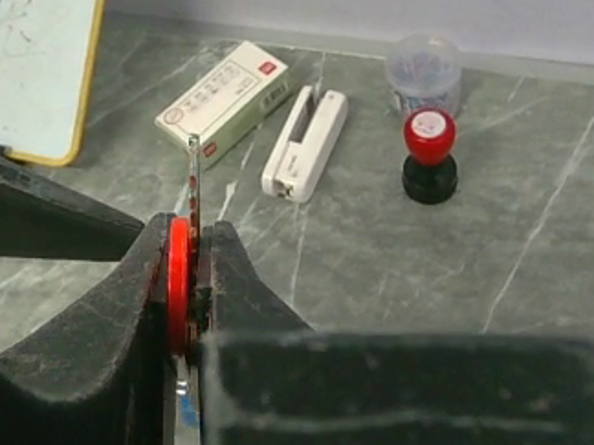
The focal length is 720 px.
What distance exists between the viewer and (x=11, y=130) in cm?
61.9

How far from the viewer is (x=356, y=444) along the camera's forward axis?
0.109ft

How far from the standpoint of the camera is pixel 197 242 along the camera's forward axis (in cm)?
12.6

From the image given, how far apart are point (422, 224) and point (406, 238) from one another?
0.058ft

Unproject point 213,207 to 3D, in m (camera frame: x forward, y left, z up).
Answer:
(0.592, 0.069, 0.013)

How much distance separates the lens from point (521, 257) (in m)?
0.53

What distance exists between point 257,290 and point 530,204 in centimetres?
48.5

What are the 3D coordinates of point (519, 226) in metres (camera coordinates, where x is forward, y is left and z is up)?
(0.546, -0.161, -0.001)

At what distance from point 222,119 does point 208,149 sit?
27 mm

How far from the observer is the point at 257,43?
2.264 ft

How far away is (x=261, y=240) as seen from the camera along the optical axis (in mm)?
569

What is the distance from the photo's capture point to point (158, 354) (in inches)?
3.30

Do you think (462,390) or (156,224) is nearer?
(462,390)

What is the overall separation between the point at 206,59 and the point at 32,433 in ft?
2.21

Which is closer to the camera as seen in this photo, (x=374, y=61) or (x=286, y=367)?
(x=286, y=367)

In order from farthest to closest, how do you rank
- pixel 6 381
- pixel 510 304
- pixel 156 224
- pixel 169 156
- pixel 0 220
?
pixel 169 156 → pixel 510 304 → pixel 0 220 → pixel 156 224 → pixel 6 381

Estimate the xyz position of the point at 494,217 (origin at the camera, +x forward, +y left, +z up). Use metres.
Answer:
(0.552, -0.144, 0.005)

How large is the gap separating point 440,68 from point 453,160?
0.07 meters

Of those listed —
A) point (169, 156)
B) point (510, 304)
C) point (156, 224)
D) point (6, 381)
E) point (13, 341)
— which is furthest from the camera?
point (169, 156)

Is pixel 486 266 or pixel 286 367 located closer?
pixel 286 367

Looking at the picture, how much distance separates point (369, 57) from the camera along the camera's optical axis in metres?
0.65

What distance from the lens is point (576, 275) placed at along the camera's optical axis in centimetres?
52.1

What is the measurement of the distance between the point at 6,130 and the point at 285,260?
28.0 cm
